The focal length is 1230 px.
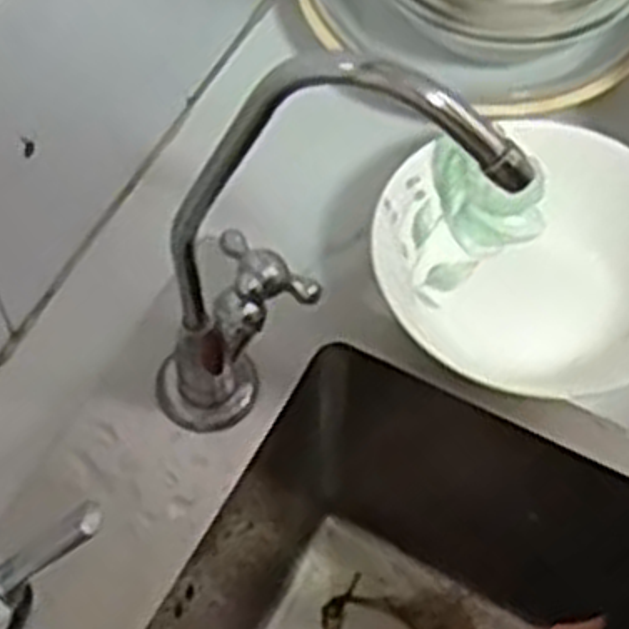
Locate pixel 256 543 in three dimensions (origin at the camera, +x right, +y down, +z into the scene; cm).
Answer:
(-3.2, 12.6, 67.5)

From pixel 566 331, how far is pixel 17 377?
24.1 centimetres

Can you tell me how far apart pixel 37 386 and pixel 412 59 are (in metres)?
0.249

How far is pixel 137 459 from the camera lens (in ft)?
1.677

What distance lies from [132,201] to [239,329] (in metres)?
0.116

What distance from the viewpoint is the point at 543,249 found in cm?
56.8

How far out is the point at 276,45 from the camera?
646mm

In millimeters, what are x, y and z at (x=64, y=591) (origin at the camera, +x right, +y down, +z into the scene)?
(-99, 109, 481)

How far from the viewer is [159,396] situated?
0.529 metres

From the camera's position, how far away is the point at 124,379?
0.531 meters

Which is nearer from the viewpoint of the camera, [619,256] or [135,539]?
[135,539]

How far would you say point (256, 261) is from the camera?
1.642ft

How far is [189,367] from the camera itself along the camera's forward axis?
514 millimetres

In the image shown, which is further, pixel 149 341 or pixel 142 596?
pixel 149 341

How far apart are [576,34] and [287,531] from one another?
0.303 m

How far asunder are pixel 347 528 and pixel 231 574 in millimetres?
78

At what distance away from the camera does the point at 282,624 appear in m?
0.670

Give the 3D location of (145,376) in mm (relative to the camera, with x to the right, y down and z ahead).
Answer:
(-74, 27, 535)

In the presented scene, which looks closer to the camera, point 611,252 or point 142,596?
point 142,596

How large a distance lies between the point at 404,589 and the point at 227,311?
0.256 m

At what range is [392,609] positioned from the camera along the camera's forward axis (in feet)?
2.250
